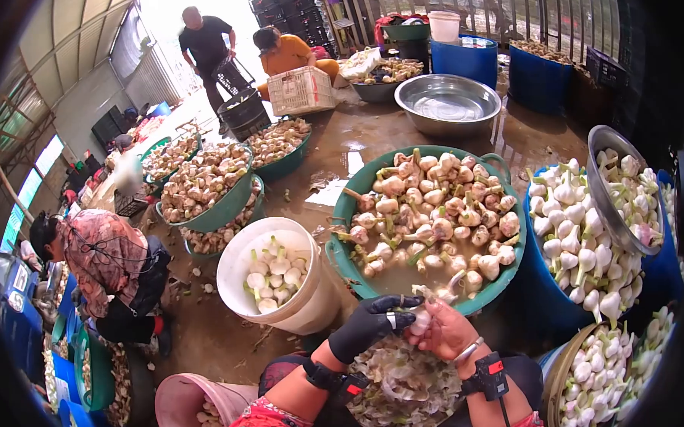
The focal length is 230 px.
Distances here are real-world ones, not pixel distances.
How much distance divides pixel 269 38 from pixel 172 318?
1.92m

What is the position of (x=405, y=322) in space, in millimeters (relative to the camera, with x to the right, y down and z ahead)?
(95, 164, 315)

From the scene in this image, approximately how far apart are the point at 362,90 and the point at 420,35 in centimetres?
84.9

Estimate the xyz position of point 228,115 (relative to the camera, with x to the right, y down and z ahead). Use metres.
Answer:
(-0.802, -0.689, 1.418)

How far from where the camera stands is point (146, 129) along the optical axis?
477.3cm

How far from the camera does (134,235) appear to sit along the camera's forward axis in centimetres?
79.1

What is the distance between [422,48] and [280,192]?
1927 mm

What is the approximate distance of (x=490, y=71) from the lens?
1261mm

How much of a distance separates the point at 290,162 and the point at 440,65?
1.38 meters

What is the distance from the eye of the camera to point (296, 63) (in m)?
1.58

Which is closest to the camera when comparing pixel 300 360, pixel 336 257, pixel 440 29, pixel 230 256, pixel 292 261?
pixel 300 360

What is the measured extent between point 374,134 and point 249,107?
90.4 cm

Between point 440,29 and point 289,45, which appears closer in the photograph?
point 440,29

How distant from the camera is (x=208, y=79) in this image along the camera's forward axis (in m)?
1.78

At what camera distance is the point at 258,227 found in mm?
713

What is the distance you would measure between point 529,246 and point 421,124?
3.279ft

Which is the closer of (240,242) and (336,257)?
(336,257)

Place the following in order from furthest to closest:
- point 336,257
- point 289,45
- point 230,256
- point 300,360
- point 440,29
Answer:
point 289,45
point 440,29
point 230,256
point 336,257
point 300,360

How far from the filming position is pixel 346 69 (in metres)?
1.64

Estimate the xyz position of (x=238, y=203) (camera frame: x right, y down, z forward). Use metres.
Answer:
(-0.458, -0.041, 0.969)

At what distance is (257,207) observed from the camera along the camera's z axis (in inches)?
40.80

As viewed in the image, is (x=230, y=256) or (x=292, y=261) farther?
(x=292, y=261)

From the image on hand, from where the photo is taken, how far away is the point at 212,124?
7.800 feet
